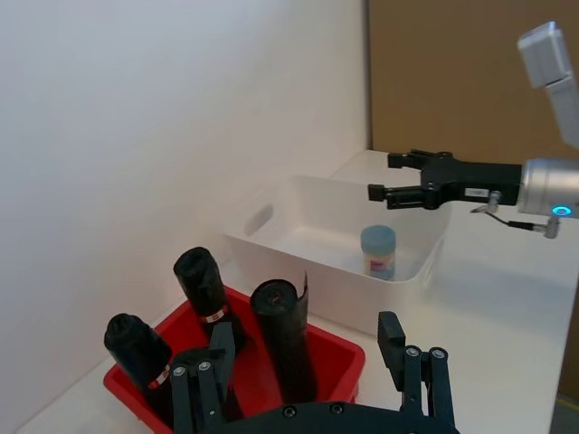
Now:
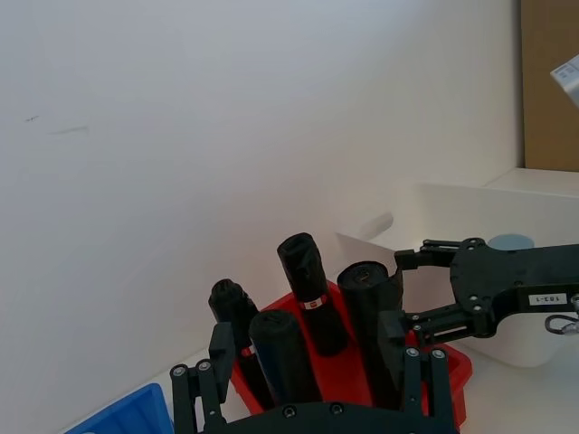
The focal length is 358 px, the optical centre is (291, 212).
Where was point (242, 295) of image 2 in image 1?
[144, 327]
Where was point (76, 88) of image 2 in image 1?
out of view
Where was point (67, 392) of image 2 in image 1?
out of view
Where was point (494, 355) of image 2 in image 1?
[372, 333]
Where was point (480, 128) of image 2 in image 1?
[340, 117]
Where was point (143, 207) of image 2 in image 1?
out of view
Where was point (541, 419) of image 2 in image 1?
hidden
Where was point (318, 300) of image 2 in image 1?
[220, 312]
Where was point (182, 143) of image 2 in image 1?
[33, 149]
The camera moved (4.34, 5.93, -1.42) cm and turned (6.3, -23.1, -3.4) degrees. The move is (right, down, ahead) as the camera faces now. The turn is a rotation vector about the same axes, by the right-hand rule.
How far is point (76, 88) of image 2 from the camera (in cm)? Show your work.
Match in image 1: out of view, so can't triangulate
Estimated depth ≈ 40.8 cm
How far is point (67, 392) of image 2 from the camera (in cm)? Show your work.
Match in image 1: out of view, so can't triangulate
Estimated depth ≈ 45.6 cm
